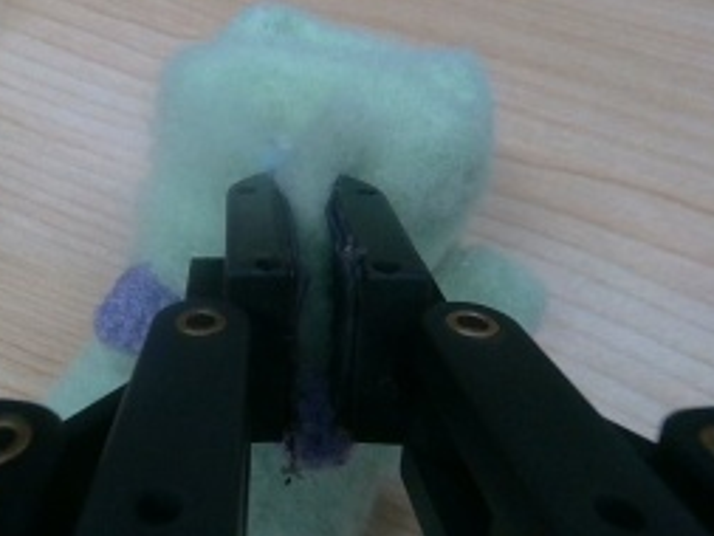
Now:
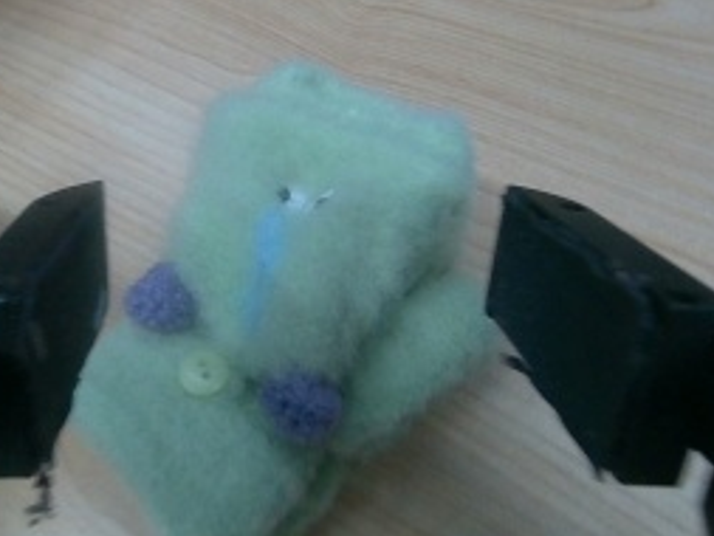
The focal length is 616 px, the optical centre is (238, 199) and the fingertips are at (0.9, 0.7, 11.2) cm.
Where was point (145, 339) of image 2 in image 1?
[122, 370]
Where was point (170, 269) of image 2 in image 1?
[145, 272]
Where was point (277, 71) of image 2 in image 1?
[242, 18]
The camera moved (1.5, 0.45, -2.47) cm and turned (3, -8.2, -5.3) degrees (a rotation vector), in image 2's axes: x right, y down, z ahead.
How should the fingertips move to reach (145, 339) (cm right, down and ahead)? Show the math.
Same point in image 1: (122, 370)
Lens distortion: small
Corrected for the turn = (122, 370) rotated by (-3, 8.2, 5.3) degrees = (194, 394)
Shift in y = 394 - 339 = 55 px
Pixels from centre = 394 - 199 = 195 px
Depth = (focal length * move down - pixels from centre * move ahead) / shift = (616 * 0.45 - 195 * (-2.47)) / 55 = (277.2 - (-481.65)) / 55 = 758.85 / 55 = 13.8 cm
Right of the camera = (x - centre x) * depth / focal length = (145 - 238) * 13.8 / 616 = -2.1 cm
Down from the camera = (y - centre y) * depth / focal length = (339 - 199) * 13.8 / 616 = 3.1 cm
From the fingertips = (right, down, depth) - fingertips = (-2.1, 3.1, 13.8) - (0.9, 0.7, 11.2) = (-3.0, 2.4, 2.6) cm
Is that point where the fingertips would close? no
